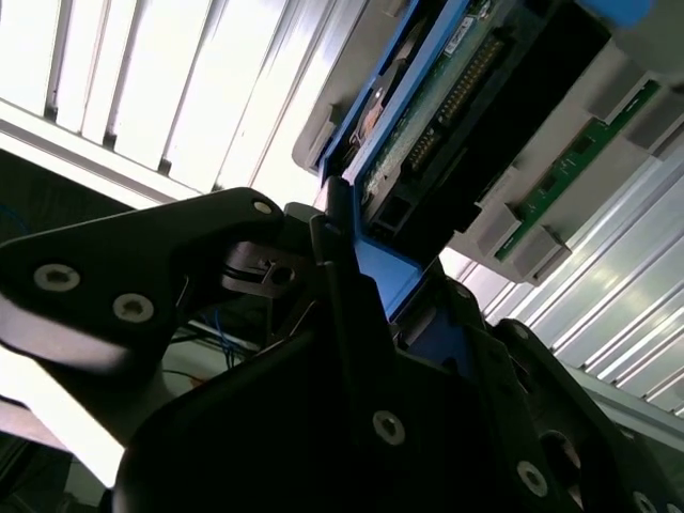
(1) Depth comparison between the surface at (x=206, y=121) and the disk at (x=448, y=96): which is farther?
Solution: The surface at (x=206, y=121).
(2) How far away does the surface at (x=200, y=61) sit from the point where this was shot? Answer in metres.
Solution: 0.263 metres.
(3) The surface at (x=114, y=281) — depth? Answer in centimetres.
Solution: 7.1 centimetres.
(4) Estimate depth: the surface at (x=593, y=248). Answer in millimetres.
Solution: 322 millimetres.
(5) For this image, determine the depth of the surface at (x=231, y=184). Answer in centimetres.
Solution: 30.6 centimetres.
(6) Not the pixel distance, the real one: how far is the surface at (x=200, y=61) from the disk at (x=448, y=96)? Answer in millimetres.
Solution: 211 millimetres.
